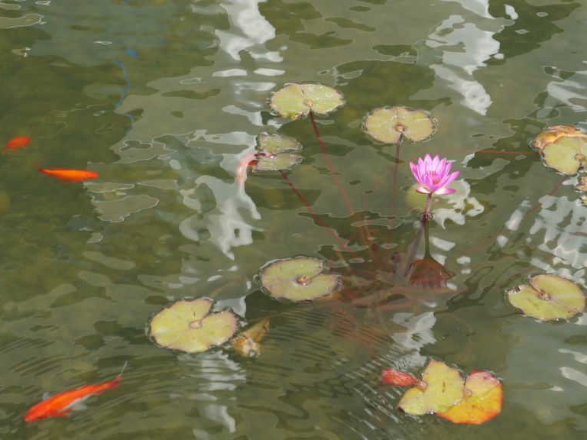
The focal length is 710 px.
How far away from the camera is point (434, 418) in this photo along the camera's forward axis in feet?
5.61

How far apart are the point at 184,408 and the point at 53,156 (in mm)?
1065

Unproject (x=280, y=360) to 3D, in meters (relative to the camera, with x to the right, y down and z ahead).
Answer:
(-0.03, 0.36, 1.85)

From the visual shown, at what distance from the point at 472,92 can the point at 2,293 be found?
1.71 m

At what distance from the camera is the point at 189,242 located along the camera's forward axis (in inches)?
84.9

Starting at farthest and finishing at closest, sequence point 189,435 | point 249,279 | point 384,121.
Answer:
1. point 384,121
2. point 249,279
3. point 189,435

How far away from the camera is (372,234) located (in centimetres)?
215

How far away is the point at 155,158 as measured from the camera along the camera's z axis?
240 cm

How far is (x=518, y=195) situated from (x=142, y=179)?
122cm

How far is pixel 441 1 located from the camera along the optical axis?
300 centimetres

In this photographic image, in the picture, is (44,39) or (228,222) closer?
(228,222)

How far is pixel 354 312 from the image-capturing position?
1.95 metres

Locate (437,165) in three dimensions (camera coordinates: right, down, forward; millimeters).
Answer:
(434, -165, 2116)

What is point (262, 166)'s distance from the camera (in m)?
2.35

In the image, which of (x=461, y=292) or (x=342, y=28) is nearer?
(x=461, y=292)

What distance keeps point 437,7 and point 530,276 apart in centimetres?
143

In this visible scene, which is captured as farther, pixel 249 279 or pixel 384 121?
pixel 384 121

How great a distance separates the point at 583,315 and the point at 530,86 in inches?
40.1

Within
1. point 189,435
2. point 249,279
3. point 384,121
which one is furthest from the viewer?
point 384,121

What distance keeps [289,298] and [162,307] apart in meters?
0.35

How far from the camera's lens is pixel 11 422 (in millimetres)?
1723

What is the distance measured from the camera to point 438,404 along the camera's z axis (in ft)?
5.63

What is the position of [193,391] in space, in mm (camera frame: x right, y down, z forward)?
(-248, 427, 1783)
